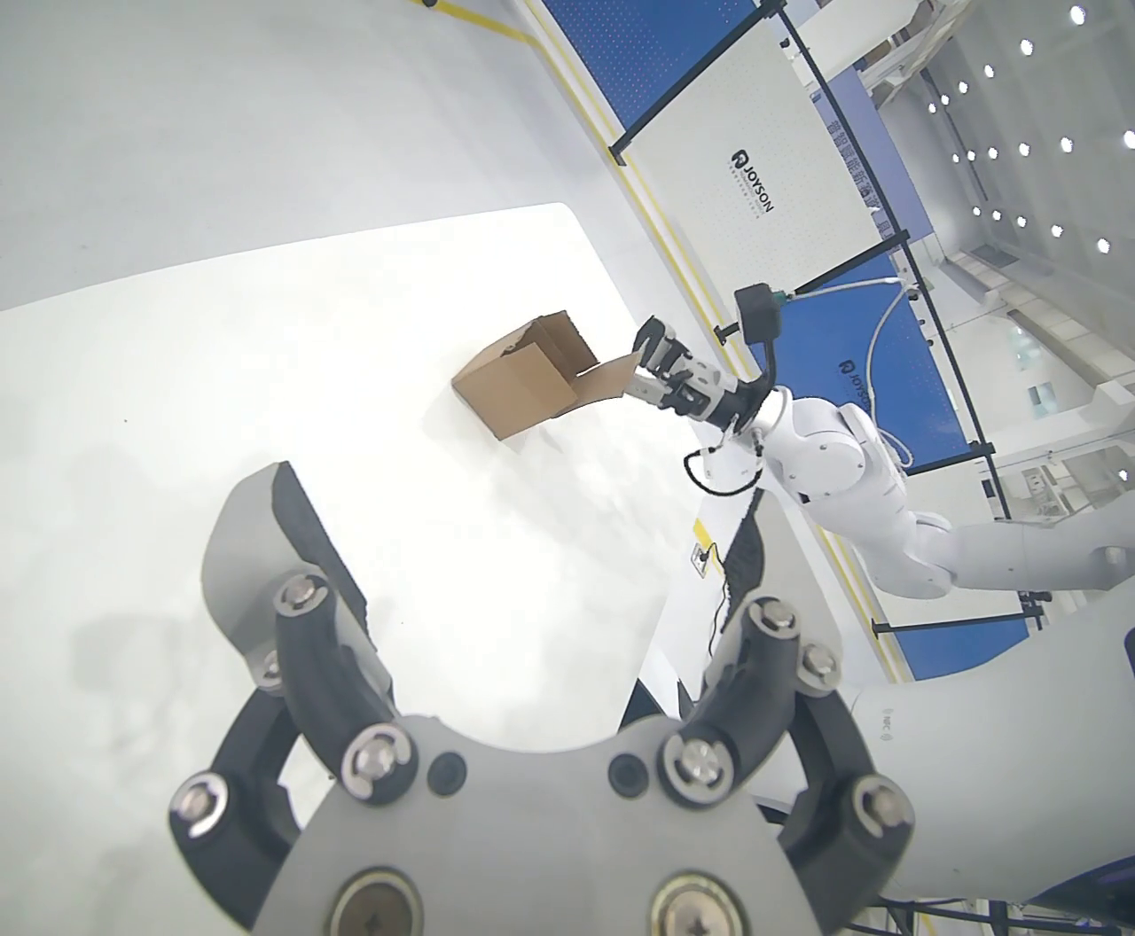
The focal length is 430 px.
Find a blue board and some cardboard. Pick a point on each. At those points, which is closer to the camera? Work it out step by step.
Blue board: pixel (821, 349), depth ≈ 277.5 cm
Cardboard: pixel (542, 371), depth ≈ 40.9 cm
Comparison: 40.9 < 277.5
Closer to the camera: cardboard
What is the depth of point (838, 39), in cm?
256.0
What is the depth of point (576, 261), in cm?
72.1
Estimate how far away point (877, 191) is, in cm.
219.8
